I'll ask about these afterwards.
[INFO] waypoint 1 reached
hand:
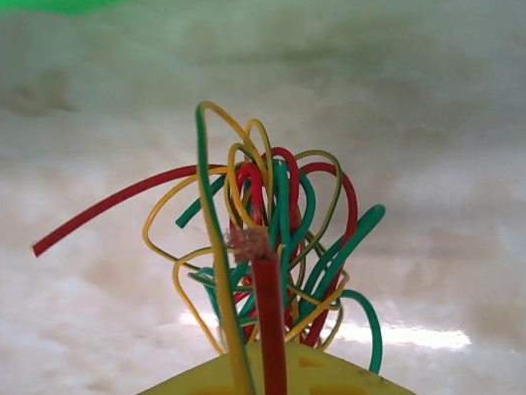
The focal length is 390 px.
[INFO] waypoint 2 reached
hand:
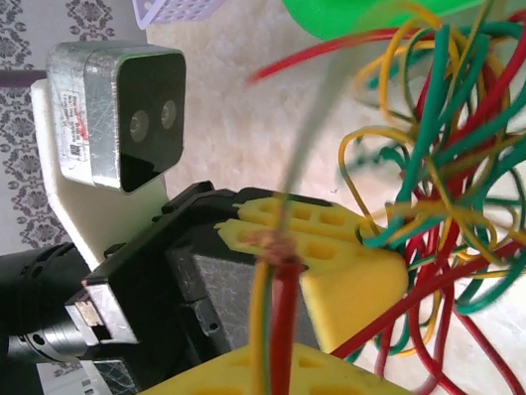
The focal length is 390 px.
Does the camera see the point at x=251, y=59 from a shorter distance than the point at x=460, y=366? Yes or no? No.
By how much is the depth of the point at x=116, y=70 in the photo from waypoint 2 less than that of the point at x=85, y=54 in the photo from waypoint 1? 0.115 m.
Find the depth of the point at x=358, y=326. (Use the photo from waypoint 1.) Around 0.198 m.
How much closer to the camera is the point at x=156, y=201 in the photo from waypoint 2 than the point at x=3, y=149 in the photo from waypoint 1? 0.089 m.
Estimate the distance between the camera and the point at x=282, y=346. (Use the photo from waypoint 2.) Around 0.066 m.
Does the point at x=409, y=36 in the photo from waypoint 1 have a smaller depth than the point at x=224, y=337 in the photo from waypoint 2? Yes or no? No.
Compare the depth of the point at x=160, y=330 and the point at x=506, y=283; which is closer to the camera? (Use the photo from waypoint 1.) The point at x=506, y=283.
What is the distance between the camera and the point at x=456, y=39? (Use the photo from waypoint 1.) Around 0.170 m.
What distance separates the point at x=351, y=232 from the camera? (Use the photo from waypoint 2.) Around 0.140 m.
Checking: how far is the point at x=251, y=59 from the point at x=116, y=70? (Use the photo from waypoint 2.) Around 0.332 m.
